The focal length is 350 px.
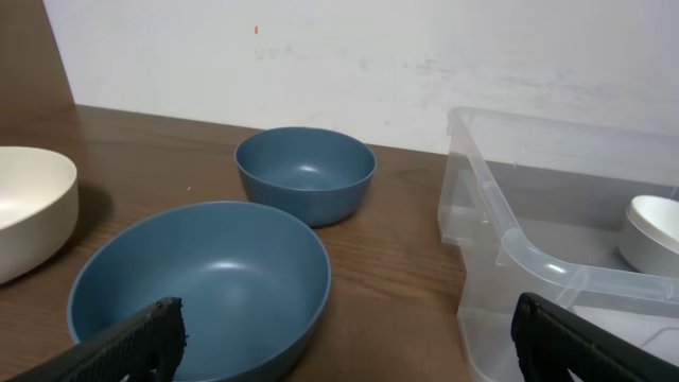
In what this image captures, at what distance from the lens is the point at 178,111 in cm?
61.4

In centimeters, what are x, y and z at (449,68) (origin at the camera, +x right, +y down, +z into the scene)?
(16.6, -19.1, 53.2)

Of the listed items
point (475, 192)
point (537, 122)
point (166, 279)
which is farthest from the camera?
point (537, 122)

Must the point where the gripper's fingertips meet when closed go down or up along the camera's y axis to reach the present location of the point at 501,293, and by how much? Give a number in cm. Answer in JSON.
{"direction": "down", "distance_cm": 3.0}

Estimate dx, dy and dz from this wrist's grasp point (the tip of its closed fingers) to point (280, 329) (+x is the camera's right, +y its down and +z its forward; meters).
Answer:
(-0.047, 0.073, 0.172)

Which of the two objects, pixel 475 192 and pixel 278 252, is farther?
pixel 278 252

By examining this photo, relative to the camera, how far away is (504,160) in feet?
1.334

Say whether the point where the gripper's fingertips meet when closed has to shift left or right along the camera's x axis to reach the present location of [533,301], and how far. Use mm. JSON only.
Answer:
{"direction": "right", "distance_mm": 47}

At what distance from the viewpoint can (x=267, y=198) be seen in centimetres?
36.1

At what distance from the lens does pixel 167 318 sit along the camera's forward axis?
0.298 ft

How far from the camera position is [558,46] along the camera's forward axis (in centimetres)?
50.0

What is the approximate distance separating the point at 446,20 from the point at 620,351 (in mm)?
525

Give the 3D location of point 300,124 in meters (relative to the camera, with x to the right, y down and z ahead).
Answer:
(-0.072, -0.118, 0.605)

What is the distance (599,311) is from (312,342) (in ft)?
0.630

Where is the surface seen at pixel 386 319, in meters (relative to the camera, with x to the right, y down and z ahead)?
(0.038, 0.110, 0.296)

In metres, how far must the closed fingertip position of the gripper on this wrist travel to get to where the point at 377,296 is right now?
0.233

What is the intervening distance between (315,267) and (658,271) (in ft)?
1.120

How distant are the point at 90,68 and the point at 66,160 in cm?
35.4

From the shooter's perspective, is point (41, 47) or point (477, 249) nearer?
point (477, 249)

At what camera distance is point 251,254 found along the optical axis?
31.3 cm

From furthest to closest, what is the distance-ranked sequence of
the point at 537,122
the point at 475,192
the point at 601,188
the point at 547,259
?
the point at 601,188 > the point at 537,122 > the point at 475,192 > the point at 547,259

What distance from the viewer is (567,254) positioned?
15.41 inches

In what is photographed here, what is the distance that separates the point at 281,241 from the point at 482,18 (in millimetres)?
431

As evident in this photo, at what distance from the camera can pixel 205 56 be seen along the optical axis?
1.833 feet

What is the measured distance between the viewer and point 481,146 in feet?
1.303

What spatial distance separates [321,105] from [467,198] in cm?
33.9
